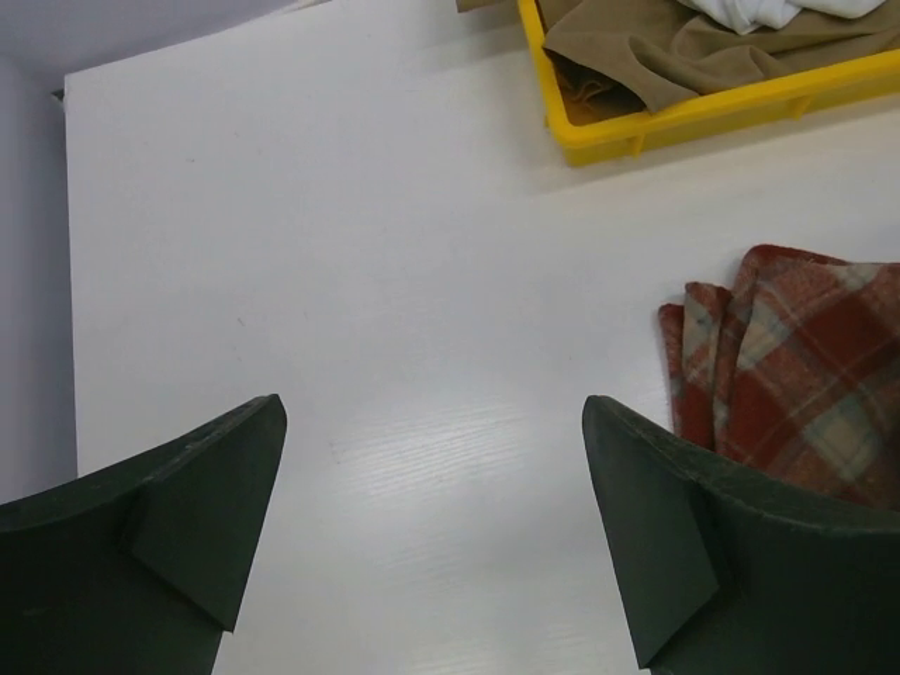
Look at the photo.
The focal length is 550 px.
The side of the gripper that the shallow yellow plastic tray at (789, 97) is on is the right.
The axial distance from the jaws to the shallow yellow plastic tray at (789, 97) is 28.7 centimeters.
